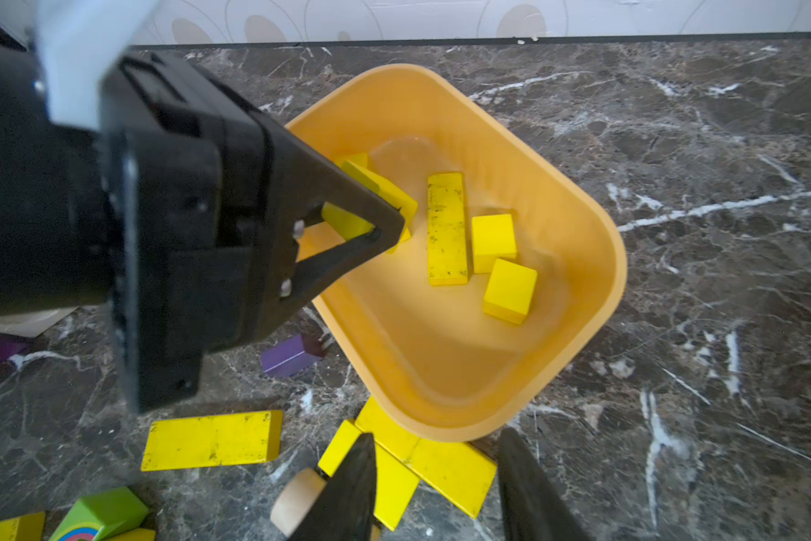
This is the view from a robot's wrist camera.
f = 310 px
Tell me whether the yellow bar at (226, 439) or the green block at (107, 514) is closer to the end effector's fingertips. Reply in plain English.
Looking at the yellow bar at (226, 439) and the green block at (107, 514), the one closer to the robot's fingers is the yellow bar.
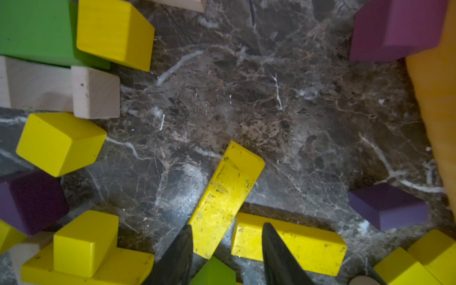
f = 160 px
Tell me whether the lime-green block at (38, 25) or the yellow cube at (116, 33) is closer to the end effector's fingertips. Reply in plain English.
Looking at the lime-green block at (38, 25) and the yellow cube at (116, 33), the one closer to the robot's fingers is the yellow cube.
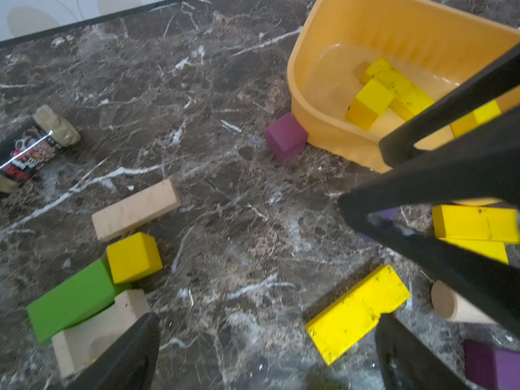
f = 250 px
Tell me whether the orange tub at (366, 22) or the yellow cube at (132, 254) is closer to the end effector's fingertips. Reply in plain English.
Looking at the orange tub at (366, 22) and the yellow cube at (132, 254), the one closer to the robot's fingers is the yellow cube.
